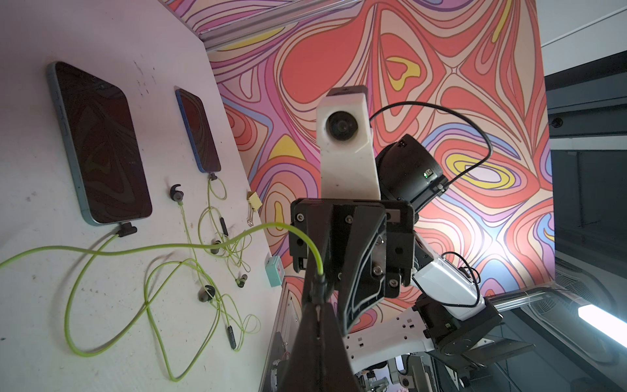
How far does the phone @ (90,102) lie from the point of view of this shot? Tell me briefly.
It's about 9 inches away.
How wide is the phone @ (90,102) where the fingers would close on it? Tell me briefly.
I'd put it at 3 inches.
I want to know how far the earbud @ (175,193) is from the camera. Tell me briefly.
Approximately 12 inches.
